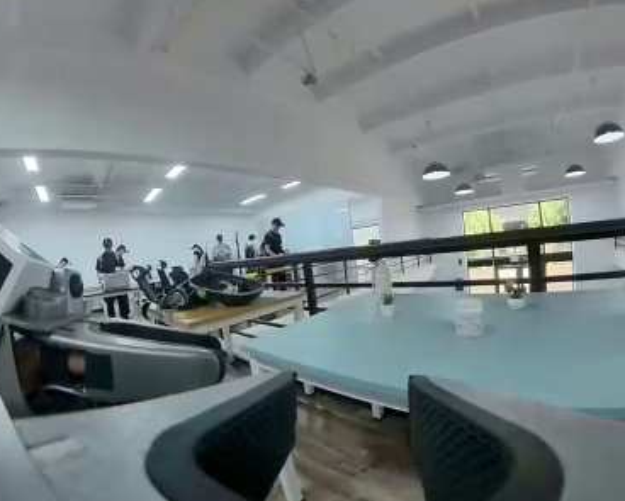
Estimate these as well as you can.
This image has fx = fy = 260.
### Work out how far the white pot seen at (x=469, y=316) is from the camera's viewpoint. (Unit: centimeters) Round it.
The distance between the lens and the white pot seen at (x=469, y=316) is 58 centimeters.

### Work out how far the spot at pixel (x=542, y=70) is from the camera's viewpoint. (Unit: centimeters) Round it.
The distance between the lens and the spot at pixel (x=542, y=70) is 274 centimeters.

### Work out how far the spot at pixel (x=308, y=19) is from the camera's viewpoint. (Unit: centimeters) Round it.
The distance between the lens and the spot at pixel (x=308, y=19) is 236 centimeters.

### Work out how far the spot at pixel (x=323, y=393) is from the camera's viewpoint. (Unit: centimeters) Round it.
The distance between the lens and the spot at pixel (x=323, y=393) is 172 centimeters.

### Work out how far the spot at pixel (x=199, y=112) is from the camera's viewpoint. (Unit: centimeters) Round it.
The distance between the lens and the spot at pixel (x=199, y=112) is 321 centimeters.

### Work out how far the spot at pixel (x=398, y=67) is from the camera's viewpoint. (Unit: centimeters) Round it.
The distance between the lens and the spot at pixel (x=398, y=67) is 348 centimeters.

